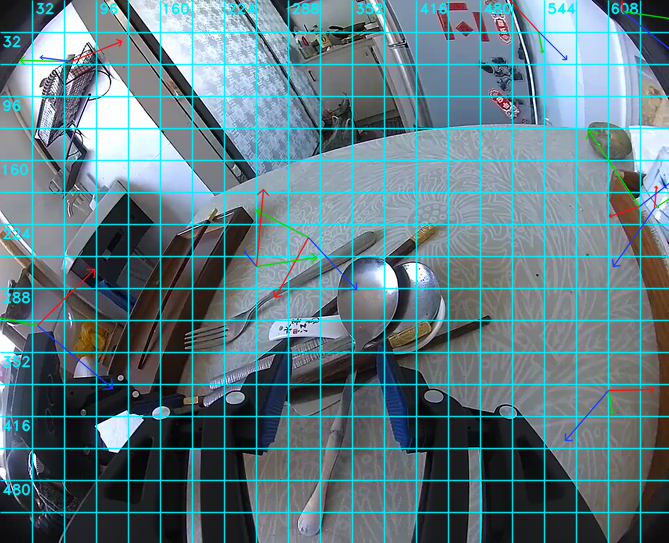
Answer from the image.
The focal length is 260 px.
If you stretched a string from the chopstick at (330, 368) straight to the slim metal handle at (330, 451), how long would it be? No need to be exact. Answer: approx 5 cm
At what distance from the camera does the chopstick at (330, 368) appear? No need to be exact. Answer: I'd estimate 15 cm.
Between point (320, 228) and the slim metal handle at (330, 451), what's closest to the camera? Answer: That's the slim metal handle at (330, 451).
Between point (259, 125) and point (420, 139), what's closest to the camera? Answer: That's point (420, 139).
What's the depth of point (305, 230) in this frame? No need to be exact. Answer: 26 cm.
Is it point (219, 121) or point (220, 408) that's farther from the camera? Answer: That would be point (219, 121).
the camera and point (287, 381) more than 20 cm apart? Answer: no
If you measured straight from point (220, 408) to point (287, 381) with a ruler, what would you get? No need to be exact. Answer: 4 cm
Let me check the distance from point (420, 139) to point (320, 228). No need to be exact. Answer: Around 19 cm.
